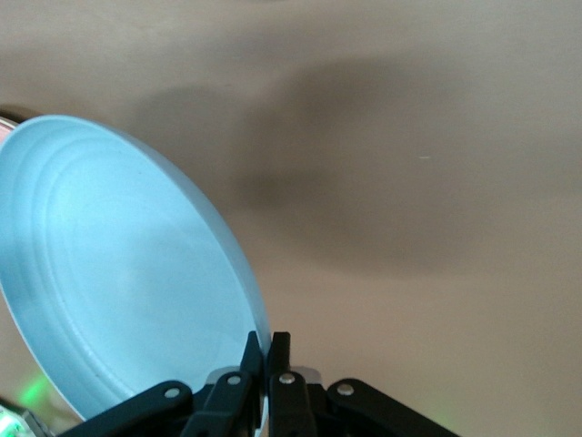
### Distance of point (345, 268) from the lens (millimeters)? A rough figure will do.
370

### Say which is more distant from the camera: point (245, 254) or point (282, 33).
point (245, 254)

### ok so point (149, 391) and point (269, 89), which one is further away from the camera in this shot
point (269, 89)

